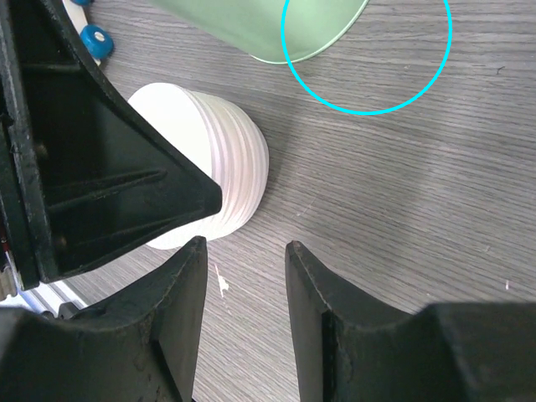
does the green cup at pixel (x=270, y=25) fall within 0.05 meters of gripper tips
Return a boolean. false
